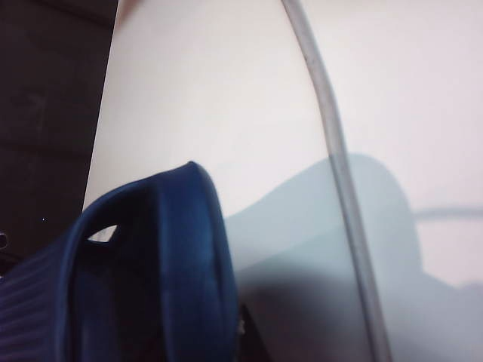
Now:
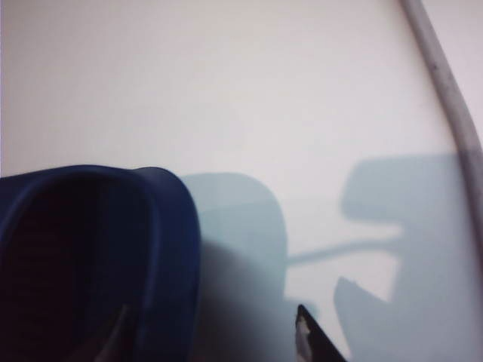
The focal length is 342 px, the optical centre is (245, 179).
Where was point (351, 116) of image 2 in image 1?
[280, 106]
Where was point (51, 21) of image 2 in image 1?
[133, 92]
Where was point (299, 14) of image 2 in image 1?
[253, 47]
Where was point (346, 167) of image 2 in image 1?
[281, 139]
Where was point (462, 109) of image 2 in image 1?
[326, 84]
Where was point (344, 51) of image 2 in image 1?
[275, 65]
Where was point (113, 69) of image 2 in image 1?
[168, 115]
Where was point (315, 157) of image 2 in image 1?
[266, 139]
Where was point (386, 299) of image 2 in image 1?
[302, 213]
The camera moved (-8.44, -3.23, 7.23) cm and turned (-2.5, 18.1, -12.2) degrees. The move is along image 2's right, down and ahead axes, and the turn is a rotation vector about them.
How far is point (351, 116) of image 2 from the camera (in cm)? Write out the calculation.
Same point in image 1: (280, 106)
Lens distortion: small
Without the rotation = (280, 106) rotated by (2.5, -18.1, 12.2) degrees = (188, 87)
Shift in x = 188 − 351 = -163 px
Pixels from centre = 188 − 245 = -57 px
Depth = (focal length × move right − pixels from centre × move ahead) ÷ shift = (342 × (-8.44) − (-57) × 7.23) ÷ (-163) = (-2886.48 − (-412.11)) ÷ (-163) = -2474.37 ÷ (-163) = 15.2 cm
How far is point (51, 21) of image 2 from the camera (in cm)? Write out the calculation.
Same point in image 1: (133, 92)
Lens distortion: small
Without the rotation = (133, 92) rotated by (2.5, -18.1, 12.2) degrees = (21, 21)
Shift in x = 21 − 51 = -30 px
Pixels from centre = 21 − 245 = -224 px
Depth = (focal length × move right − pixels from centre × move ahead) ÷ shift = (342 × (-8.44) − (-224) × 7.23) ÷ (-30) = (-2886.48 − (-1619.52)) ÷ (-30) = -1266.96 ÷ (-30) = 42.2 cm
